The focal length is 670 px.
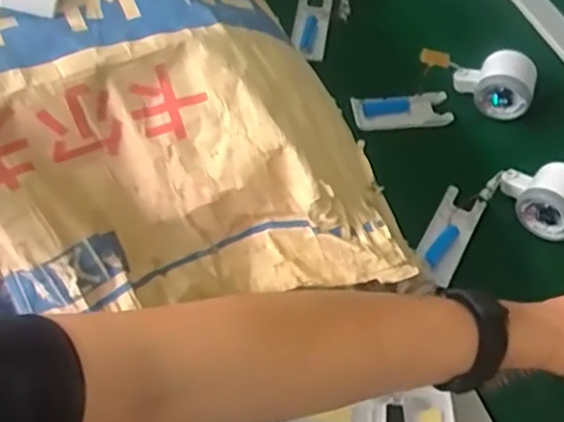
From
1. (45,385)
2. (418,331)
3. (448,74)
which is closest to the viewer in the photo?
(45,385)

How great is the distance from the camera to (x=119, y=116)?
0.47 metres

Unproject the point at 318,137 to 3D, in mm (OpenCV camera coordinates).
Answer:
(28, -55, 506)

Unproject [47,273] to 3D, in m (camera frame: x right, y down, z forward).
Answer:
(-0.152, 0.040, 0.451)

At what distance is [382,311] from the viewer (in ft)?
1.27

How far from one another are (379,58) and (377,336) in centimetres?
60.6

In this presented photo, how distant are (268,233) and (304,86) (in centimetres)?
11.7

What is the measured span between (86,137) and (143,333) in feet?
0.59

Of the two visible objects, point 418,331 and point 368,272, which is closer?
point 418,331

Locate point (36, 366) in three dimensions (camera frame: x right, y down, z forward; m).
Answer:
(-0.111, 0.070, 0.320)

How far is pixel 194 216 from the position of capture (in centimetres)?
49.1

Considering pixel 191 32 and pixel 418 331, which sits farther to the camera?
pixel 191 32

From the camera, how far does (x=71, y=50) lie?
18.67 inches

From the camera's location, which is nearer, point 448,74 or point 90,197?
point 90,197

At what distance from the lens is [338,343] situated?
378mm

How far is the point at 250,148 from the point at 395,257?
12.9cm

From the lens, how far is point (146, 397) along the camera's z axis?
13.51 inches

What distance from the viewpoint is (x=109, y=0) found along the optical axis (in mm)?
511

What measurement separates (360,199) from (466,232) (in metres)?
0.18

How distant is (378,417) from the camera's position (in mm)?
531

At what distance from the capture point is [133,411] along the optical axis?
0.34m

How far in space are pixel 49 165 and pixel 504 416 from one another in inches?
17.60

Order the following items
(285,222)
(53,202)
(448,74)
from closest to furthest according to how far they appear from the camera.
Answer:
1. (53,202)
2. (285,222)
3. (448,74)
